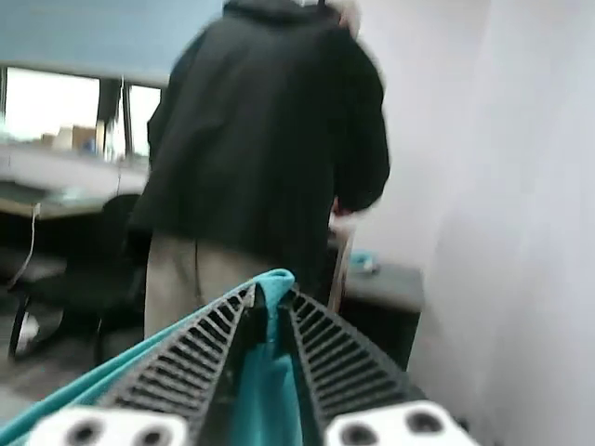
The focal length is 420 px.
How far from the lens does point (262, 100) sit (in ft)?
2.078

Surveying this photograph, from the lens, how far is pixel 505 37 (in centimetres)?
133.9

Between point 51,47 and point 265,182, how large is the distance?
1.948 meters

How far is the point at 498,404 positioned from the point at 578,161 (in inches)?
26.62

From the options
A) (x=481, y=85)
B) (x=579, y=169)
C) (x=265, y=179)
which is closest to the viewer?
(x=265, y=179)

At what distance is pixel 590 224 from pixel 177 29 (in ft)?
5.577

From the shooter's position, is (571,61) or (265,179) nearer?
(265,179)

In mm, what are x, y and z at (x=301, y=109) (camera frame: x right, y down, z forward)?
(14, -163, 640)

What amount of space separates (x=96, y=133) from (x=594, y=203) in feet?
6.104

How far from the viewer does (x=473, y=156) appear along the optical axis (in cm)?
146.1

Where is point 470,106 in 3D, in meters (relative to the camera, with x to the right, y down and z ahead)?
(0.643, -0.397, 1.528)

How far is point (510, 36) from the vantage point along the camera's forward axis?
1.309m

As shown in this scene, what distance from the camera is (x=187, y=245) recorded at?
0.704 metres

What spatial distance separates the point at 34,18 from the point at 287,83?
204.5 cm

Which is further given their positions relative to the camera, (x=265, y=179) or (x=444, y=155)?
(x=444, y=155)

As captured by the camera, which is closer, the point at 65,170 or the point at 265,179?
the point at 265,179

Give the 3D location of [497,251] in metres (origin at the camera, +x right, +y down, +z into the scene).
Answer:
(0.600, 0.102, 1.239)

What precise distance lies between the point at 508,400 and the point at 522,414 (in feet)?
0.245

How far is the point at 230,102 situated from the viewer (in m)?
0.652

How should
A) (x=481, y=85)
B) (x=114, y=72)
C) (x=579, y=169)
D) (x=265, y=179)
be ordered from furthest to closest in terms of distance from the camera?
(x=114, y=72)
(x=481, y=85)
(x=579, y=169)
(x=265, y=179)

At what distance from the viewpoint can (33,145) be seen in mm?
2015

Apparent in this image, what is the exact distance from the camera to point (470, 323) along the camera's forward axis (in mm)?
1355

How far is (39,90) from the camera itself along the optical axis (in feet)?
6.865
